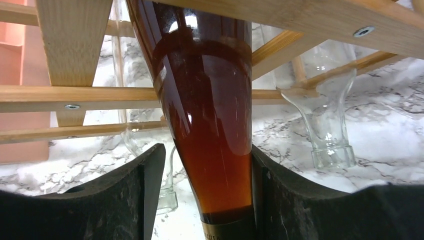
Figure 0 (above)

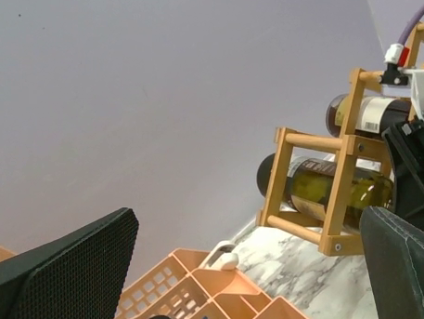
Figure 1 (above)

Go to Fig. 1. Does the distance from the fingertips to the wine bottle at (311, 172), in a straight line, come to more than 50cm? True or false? false
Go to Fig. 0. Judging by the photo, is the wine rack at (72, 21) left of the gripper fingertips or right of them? left
